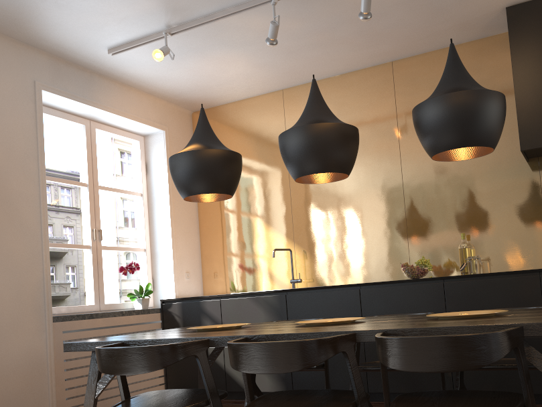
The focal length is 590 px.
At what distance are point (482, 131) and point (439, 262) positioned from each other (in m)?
2.48

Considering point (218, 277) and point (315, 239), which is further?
point (218, 277)

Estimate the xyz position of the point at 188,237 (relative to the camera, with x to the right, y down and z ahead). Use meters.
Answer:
(-0.81, 0.33, 5.86)

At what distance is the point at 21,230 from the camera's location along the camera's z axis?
417 cm

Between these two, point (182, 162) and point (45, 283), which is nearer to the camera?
point (182, 162)

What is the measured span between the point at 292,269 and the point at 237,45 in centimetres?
196

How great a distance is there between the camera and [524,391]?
193 cm

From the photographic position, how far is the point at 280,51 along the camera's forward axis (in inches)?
192

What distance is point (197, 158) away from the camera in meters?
3.18

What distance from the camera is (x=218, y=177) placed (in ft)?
10.5

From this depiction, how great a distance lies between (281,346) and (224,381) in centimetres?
301

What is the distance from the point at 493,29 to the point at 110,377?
384 centimetres

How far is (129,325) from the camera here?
516 cm

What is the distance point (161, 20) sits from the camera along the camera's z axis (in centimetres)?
423

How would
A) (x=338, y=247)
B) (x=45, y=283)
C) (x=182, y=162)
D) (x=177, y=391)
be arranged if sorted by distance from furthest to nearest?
(x=338, y=247), (x=45, y=283), (x=182, y=162), (x=177, y=391)

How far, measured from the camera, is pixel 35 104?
176 inches

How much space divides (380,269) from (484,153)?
8.02 feet

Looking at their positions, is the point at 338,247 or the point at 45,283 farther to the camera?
the point at 338,247

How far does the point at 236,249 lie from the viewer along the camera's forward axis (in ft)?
19.0

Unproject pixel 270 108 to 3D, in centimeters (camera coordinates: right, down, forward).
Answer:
(-1, -91, 578)

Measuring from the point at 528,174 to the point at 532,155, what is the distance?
0.16m

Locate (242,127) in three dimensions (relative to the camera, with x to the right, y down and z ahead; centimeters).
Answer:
(-27, -74, 591)

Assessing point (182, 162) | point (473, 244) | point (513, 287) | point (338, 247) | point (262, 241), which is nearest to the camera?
point (182, 162)
